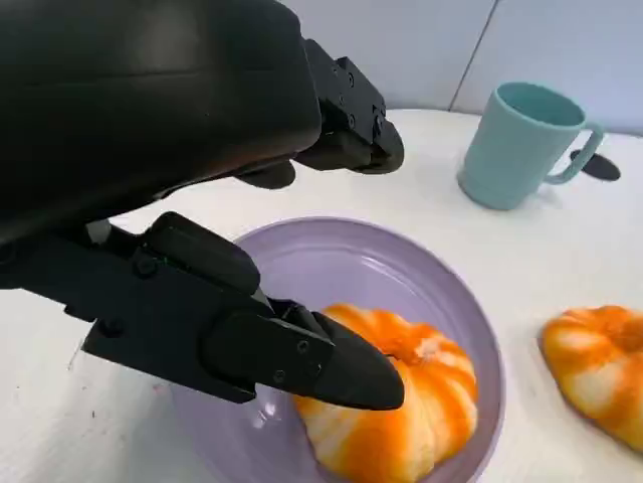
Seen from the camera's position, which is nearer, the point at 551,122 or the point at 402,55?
the point at 551,122

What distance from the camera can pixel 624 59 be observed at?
0.451 meters

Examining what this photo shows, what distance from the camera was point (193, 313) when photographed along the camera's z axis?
9.2 cm

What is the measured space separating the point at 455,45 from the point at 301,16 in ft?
0.565

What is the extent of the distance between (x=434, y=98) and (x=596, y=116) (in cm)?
22.2

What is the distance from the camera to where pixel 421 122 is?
1.567 ft

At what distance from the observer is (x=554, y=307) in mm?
319

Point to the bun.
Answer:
(402, 422)

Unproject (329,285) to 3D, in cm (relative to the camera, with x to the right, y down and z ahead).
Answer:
(0.2, 3.1, 29.1)

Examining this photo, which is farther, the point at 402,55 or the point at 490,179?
the point at 402,55

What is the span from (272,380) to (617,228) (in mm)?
433

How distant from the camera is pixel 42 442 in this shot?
20.6cm

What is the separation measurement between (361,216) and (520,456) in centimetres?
21.2

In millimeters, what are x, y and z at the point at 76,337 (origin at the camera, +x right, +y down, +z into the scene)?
(-157, 60, 246)

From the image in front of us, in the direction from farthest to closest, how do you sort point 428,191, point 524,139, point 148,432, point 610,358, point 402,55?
point 402,55, point 428,191, point 524,139, point 610,358, point 148,432

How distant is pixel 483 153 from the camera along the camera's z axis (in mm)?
359

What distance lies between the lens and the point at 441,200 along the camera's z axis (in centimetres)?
38.7

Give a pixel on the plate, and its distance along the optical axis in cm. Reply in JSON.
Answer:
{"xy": [332, 262], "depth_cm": 30.4}

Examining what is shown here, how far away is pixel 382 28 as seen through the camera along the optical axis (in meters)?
0.422
